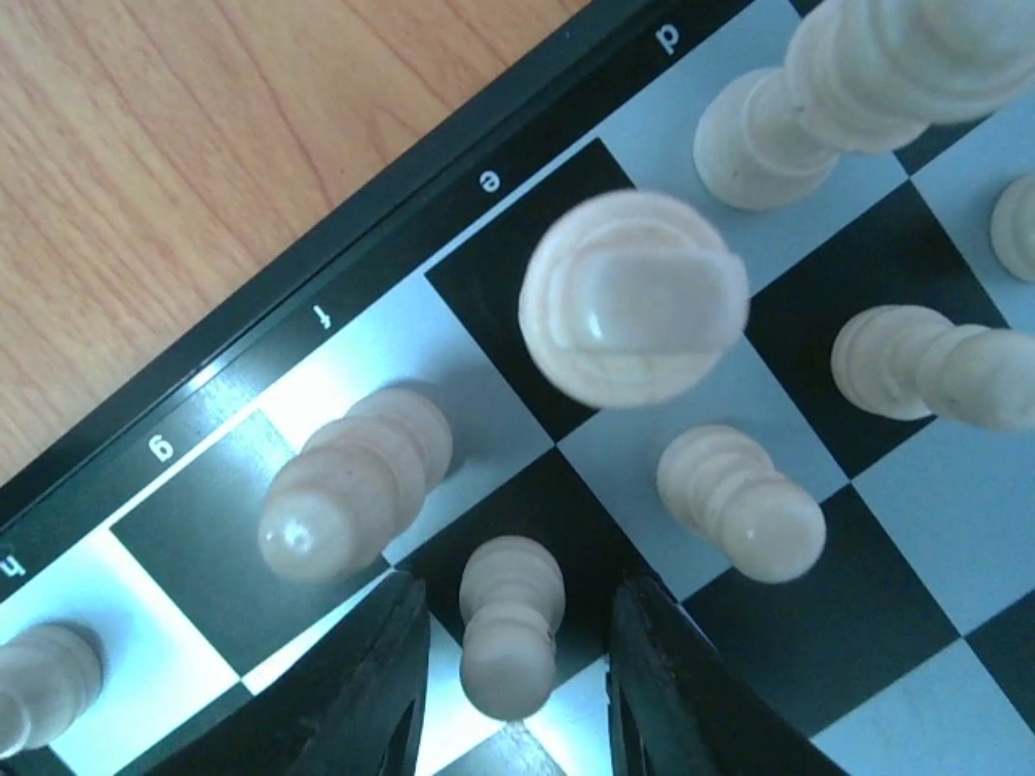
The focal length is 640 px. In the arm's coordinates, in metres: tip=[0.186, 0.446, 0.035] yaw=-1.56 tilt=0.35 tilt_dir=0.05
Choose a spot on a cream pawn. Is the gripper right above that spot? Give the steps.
Cream pawn: pixel (511, 628)
Where the gripper would land: (525, 611)
Error right in the image ≈ -0.001 m
Error up in the image ≈ 0.008 m (measured parallel to the ground, though from here the point appears below the landing spot)
Image right, in the arm's axes = (cos(yaw), sin(yaw)) = (cos(-1.56), sin(-1.56)) = (0.011, -1.000)
Image up, in the arm's axes = (-sin(yaw), cos(yaw)) = (1.000, 0.011)
Move = error right × image right + error up × image up = -0.001 × (0.011, -1.000) + 0.008 × (1.000, 0.011) = (0.008, 0.001) m
Goal = tip + move = (0.186, 0.446) + (0.008, 0.001) = (0.194, 0.447) m
Length of the move = √(0.008² + 0.001²) = 0.008 m
Lined up (within 0.02 m)? 0.008 < 0.02, so yes
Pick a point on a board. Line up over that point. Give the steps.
Board: pixel (177, 547)
Where the gripper would land: (525, 611)
Error right in the image ≈ -0.054 m
Error up in the image ≈ 0.008 m
Image right, in the arm's axes = (cos(yaw), sin(yaw)) = (cos(-1.56), sin(-1.56)) = (0.011, -1.000)
Image up, in the arm's axes = (-sin(yaw), cos(yaw)) = (1.000, 0.011)
Move = error right × image right + error up × image up = -0.054 × (0.011, -1.000) + 0.008 × (1.000, 0.011) = (0.007, 0.054) m
Goal = tip + move = (0.186, 0.446) + (0.007, 0.054) = (0.193, 0.500) m
Length of the move = √(0.007² + 0.054²) = 0.054 m
Lined up already (within 0.02 m)? 0.054 ≥ 0.02, so no
